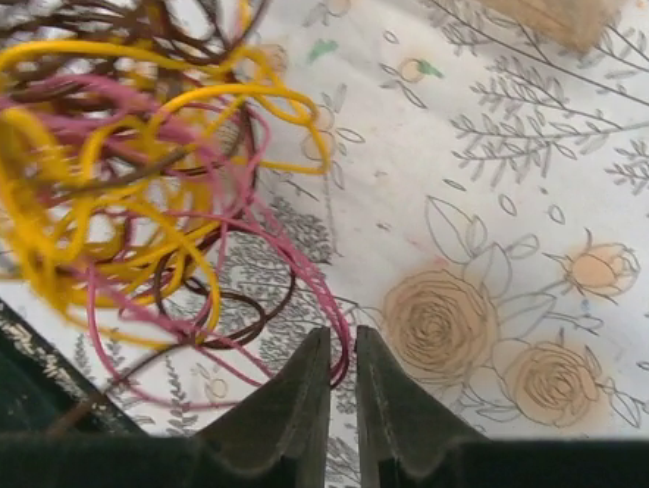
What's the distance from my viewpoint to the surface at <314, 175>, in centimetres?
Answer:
Around 21.4 cm.
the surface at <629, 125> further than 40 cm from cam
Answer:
no
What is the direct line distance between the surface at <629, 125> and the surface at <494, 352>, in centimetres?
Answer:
About 8.2 cm.
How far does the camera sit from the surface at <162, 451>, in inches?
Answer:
Looks like 1.6 in.
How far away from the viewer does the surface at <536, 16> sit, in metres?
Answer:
That's 0.183 m.
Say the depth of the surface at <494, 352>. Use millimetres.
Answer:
Somewhere near 186 mm.
